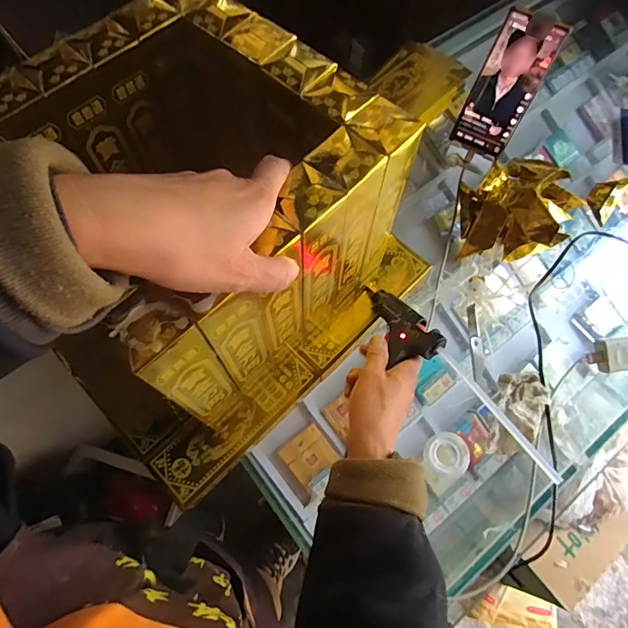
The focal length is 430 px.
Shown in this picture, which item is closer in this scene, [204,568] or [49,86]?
[49,86]

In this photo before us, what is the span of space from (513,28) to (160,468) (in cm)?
63.9

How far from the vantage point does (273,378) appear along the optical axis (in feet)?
1.555

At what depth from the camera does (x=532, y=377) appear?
19.82 inches

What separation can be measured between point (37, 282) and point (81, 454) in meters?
1.145

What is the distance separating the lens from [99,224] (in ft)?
0.598

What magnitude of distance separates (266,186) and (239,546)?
3.854 feet

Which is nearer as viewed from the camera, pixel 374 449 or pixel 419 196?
pixel 374 449

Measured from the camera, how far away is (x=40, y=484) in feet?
3.388

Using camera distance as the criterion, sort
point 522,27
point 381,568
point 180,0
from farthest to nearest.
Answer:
point 522,27, point 180,0, point 381,568

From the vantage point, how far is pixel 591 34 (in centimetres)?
79.8

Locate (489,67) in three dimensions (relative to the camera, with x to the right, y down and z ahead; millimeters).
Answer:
(220, -309, 549)

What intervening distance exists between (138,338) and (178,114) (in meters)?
0.272

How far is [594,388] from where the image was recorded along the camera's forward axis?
0.715 metres

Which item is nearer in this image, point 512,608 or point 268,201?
point 268,201

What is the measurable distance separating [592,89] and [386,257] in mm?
603

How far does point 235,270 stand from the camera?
0.757ft

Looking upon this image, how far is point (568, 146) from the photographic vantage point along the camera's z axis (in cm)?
76.6

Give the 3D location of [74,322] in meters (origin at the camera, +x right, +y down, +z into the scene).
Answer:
(-0.111, 0.004, 0.198)

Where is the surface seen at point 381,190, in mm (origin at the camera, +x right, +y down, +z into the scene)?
(51, -94, 332)

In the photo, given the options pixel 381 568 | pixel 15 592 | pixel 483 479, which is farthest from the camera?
pixel 483 479

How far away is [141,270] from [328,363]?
308 millimetres

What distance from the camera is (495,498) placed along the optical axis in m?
0.646
